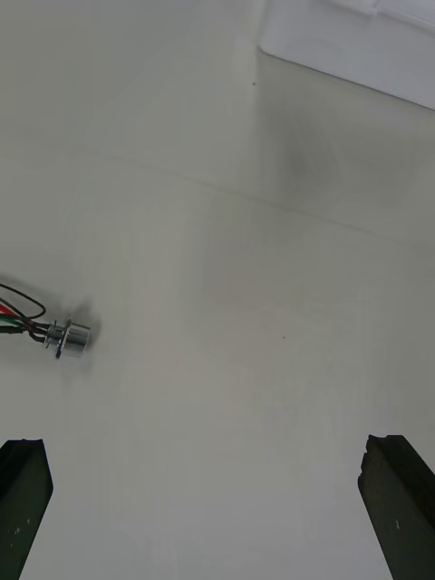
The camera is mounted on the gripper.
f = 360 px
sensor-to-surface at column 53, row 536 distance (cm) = 27.1
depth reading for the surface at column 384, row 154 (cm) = 32.9
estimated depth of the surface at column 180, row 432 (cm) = 28.9
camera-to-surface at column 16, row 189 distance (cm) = 28.8
